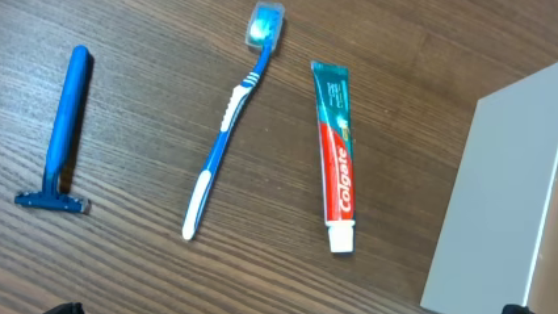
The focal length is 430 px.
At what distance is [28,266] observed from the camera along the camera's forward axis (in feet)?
0.91

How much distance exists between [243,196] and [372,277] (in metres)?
0.12

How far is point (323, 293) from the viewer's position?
1.014 ft

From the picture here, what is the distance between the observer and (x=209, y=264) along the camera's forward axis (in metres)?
0.30

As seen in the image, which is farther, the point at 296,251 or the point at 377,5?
the point at 377,5

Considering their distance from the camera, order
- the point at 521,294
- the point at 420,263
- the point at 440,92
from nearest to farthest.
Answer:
1. the point at 521,294
2. the point at 420,263
3. the point at 440,92

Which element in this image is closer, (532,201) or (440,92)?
(532,201)

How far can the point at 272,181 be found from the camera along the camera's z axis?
0.32m

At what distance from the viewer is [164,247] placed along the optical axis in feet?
0.97

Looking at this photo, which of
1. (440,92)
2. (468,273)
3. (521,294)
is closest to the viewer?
(521,294)

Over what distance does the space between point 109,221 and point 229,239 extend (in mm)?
82

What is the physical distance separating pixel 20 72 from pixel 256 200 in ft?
0.60

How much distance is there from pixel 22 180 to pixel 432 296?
301 millimetres

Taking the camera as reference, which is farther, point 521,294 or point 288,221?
point 288,221

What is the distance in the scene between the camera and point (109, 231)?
290 mm

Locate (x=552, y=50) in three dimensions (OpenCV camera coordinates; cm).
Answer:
(25.3, -9.8, 38.7)

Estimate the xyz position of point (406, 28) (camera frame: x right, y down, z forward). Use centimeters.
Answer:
(10.8, -10.9, 36.2)

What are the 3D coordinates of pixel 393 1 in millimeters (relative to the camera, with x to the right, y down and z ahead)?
(97, -131, 364)

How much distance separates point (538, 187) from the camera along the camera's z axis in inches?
9.97

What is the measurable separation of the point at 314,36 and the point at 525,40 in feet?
0.66

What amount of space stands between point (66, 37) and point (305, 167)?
194 millimetres

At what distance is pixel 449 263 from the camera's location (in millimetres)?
312

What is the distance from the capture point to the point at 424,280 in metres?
0.33
